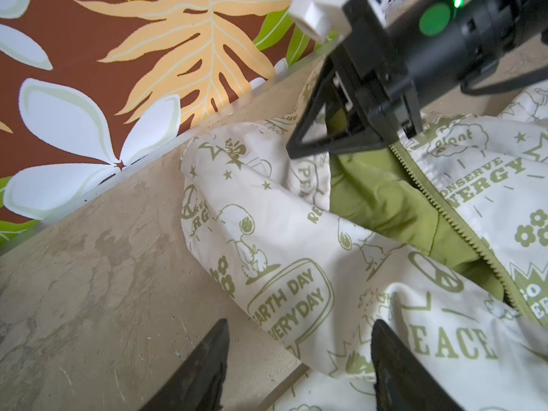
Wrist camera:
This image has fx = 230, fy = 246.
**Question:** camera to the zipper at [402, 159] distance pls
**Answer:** 21.7 centimetres.

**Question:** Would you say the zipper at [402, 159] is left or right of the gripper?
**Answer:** From what I can see, right.

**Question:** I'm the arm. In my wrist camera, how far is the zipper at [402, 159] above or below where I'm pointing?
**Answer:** About 2.5 centimetres up.

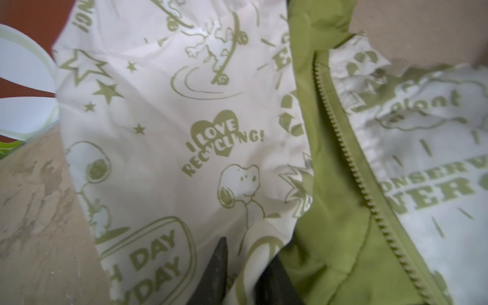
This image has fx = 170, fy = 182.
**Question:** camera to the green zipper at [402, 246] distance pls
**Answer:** 8.8 centimetres.

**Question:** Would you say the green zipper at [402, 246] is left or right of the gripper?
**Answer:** From what I can see, right.

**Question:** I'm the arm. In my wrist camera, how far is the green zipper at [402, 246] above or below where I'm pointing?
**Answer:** About 0.7 centimetres up.

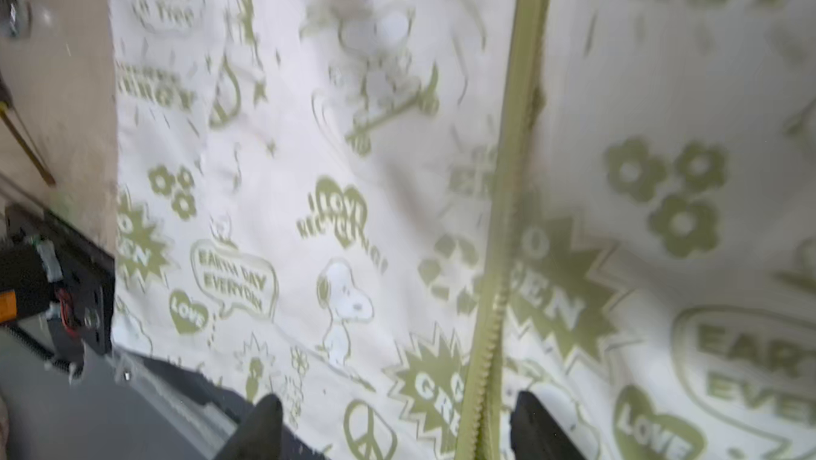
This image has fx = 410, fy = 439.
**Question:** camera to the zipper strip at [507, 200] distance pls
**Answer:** 14.5 centimetres.

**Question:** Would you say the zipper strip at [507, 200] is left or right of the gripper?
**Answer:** From what I can see, right.

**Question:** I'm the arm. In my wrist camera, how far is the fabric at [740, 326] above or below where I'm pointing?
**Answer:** About 0.2 centimetres up.

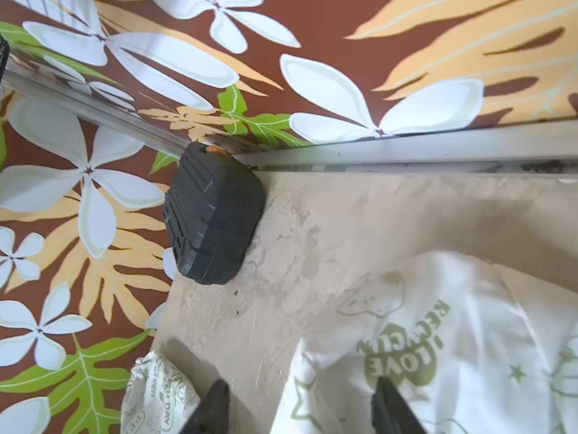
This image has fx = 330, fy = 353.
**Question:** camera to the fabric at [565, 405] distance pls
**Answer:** 13.8 centimetres.

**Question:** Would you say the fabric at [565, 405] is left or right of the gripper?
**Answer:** From what I can see, right.

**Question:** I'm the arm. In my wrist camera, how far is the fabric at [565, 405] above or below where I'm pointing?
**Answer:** About 4.2 centimetres down.

